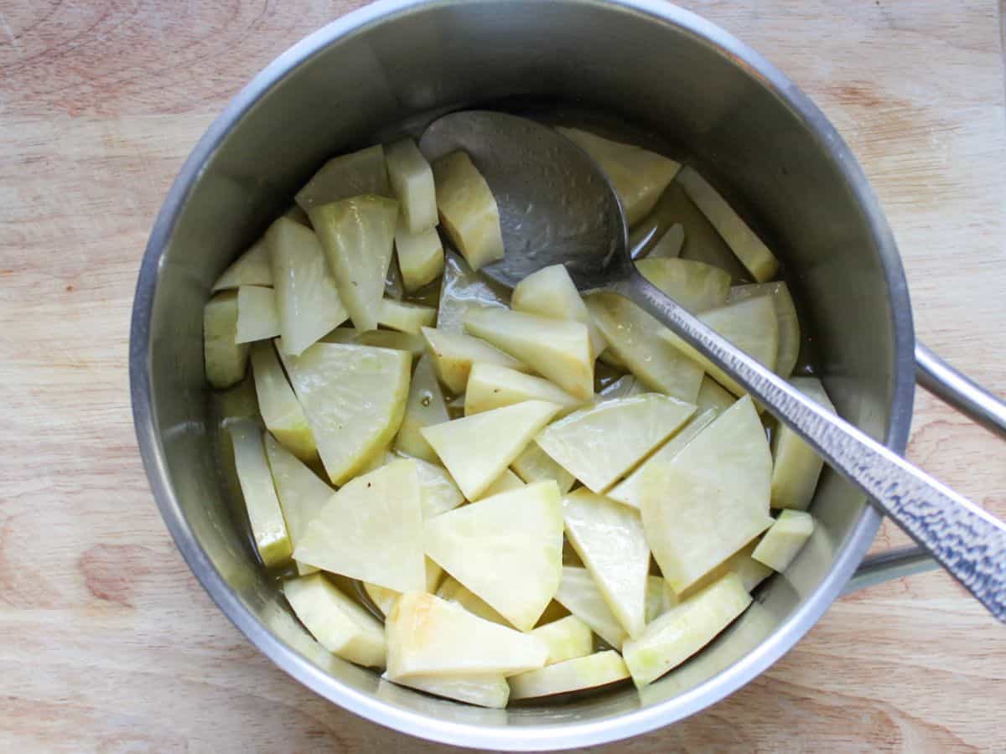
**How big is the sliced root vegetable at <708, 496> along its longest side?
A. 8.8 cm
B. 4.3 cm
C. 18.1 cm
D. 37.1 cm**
B

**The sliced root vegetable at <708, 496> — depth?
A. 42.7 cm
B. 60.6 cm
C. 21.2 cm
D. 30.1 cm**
D

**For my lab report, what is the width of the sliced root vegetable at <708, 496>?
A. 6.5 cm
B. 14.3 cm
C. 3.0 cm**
C

